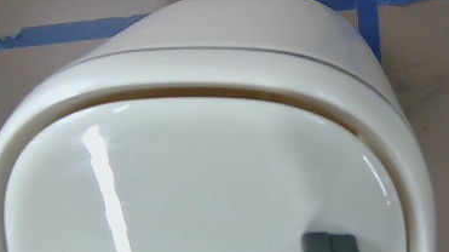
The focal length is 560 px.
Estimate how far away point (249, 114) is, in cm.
14.1
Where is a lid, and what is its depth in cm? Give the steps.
Position in the image: (159, 213)
Edge pixels: (7, 249), (389, 178)
Size in pixels = √((389 − 7)² + (249 − 178)²) = 389 px
True size ≈ 10.9 cm
Distance = focal length × true size / size in pixels = 560 × 10.9 / 389 = 15.7 cm
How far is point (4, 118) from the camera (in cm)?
29.6
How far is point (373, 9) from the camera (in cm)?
26.9
